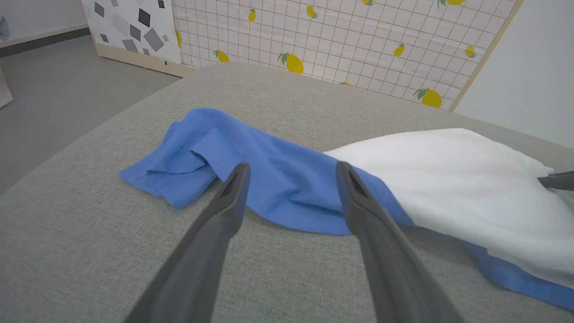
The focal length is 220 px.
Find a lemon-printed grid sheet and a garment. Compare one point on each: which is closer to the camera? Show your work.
Lemon-printed grid sheet: at (401, 48), depth ≈ 80.7 cm
Garment: at (210, 141), depth ≈ 20.7 cm
Comparison: 20.7 < 80.7
Closer: garment
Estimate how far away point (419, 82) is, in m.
0.86
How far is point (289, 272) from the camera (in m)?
0.16
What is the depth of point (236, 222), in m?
0.09
